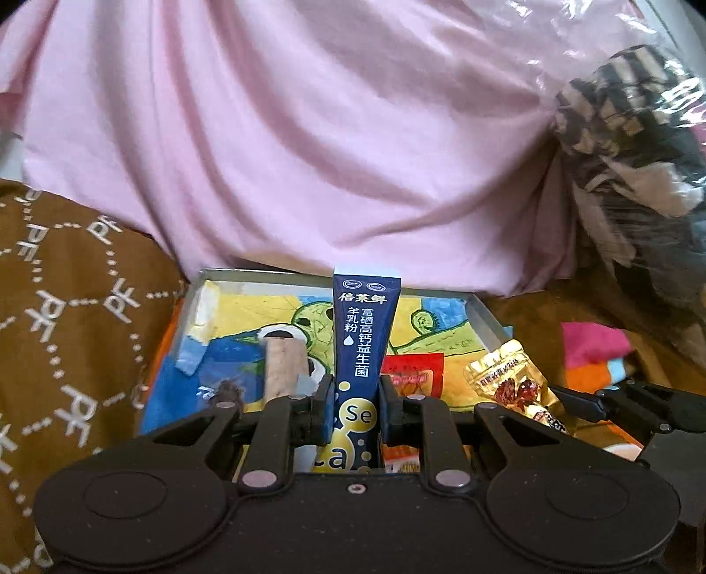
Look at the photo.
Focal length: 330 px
**Question:** More than 31 centimeters between the camera and point (478, 115)? Answer yes or no.
**Answer:** Yes.

**Question:** At which pixel can you see the dark blue stick sachet, and how far away, in centimetres?
**Answer:** (363, 345), 13.7 centimeters

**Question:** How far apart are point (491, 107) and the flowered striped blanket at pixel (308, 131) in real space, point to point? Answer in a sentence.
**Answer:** There isn't a flowered striped blanket in this view.

**Question:** Which object, point (229, 60) or the grey tray at pixel (488, 320), has more distance to the camera? Answer in a sentence.
**Answer:** The grey tray at pixel (488, 320) is farther.

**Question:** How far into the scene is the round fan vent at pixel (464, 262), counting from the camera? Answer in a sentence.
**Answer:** I can't spot any round fan vent.

